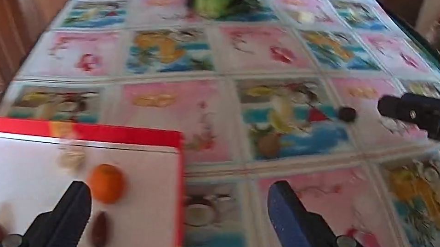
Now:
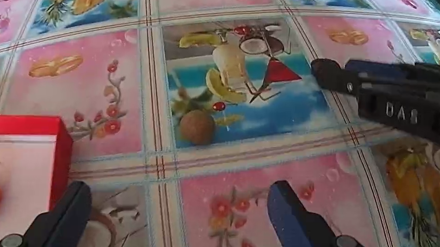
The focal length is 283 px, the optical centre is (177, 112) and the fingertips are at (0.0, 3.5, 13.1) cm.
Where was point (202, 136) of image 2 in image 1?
[272, 153]
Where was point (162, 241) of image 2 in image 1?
[250, 217]
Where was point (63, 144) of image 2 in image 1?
[180, 152]
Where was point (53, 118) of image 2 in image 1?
[177, 133]
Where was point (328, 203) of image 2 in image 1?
[351, 196]
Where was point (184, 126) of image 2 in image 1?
[260, 147]
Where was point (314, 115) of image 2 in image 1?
[339, 143]
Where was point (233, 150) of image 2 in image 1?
[291, 162]
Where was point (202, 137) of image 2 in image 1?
[271, 154]
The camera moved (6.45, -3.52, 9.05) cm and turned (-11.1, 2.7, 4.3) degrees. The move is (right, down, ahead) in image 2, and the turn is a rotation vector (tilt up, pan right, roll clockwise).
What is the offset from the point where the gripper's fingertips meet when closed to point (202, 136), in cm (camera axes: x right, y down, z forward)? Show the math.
Same point in image 1: (272, 153)
Lens distortion: too large to triangulate
Estimated depth ≈ 17.6 cm
Right of the camera = (x − centre x) × depth ÷ focal length = (202 − 177) × 17.6 ÷ 283 = 1.6 cm
Down from the camera = (y − centre y) × depth ÷ focal length = (136 − 112) × 17.6 ÷ 283 = 1.5 cm
Offset = (right, down, depth) − fingertips = (1.6, 1.5, 17.6) − (0.0, 3.5, 13.1) = (1.6, -2.0, 4.5) cm
Between the fingers? no
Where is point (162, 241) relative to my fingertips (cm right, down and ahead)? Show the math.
Same point in image 1: (250, 217)
Lens distortion: large, but it has little effect on this depth
With the camera's turn undone = (250, 217) rotated by (11.1, -2.7, -4.3) degrees = (238, 153)
Shift in y = 153 − 241 = -88 px
Pixels from centre = 153 − 112 = 41 px
Depth = (focal length × move down − pixels from centre × move ahead) ÷ shift = (283 × (-3.52) − 41 × 9.05) ÷ (-88) = (-996.16 − 371.05) ÷ (-88) = -1367.21 ÷ (-88) = 15.5 cm
Right of the camera ≈ -0.9 cm
Down from the camera ≈ 7.6 cm
Offset = (right, down, depth) − fingertips = (-0.9, 7.6, 15.5) − (0.0, 3.5, 13.1) = (-0.9, 4.1, 2.4) cm
Between the fingers? no
